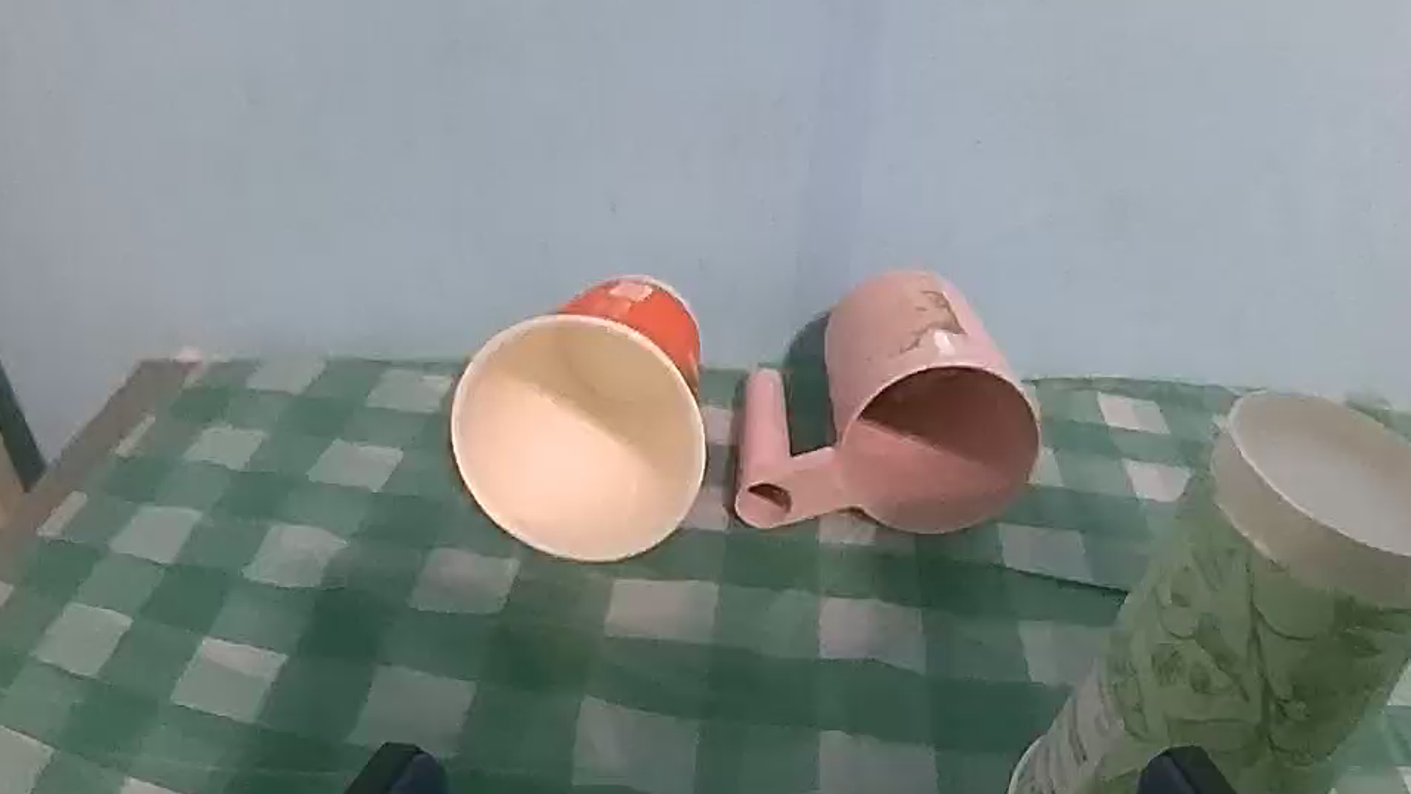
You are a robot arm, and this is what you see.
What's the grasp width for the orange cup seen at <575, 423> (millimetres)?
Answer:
approx. 87 mm
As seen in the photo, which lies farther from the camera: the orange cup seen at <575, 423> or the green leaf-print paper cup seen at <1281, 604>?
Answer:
the orange cup
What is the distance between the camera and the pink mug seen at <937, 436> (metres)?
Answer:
approx. 0.373 m
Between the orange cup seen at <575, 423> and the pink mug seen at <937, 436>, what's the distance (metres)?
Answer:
approx. 0.147 m
